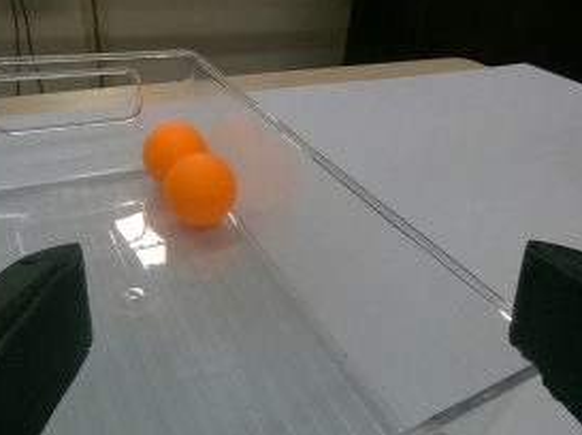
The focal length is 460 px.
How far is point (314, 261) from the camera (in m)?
0.215
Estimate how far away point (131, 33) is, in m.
1.445
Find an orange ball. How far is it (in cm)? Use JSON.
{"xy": [199, 186], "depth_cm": 24.2}
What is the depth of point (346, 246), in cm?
18.6
